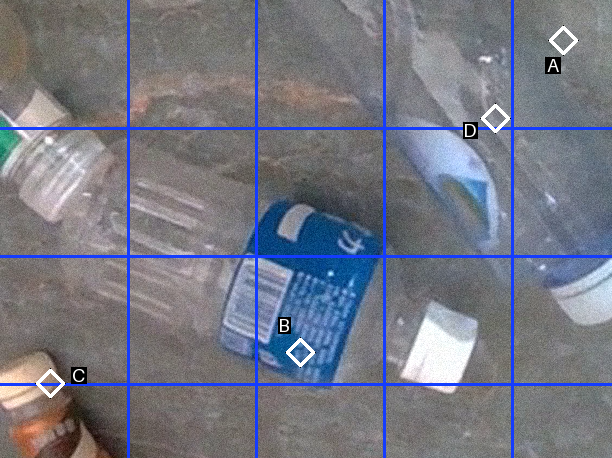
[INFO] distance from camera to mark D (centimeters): 26.7
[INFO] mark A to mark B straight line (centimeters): 14.1
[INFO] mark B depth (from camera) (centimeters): 30.9
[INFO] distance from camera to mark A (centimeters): 29.9
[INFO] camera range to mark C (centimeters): 42.5
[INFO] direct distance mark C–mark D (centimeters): 27.0
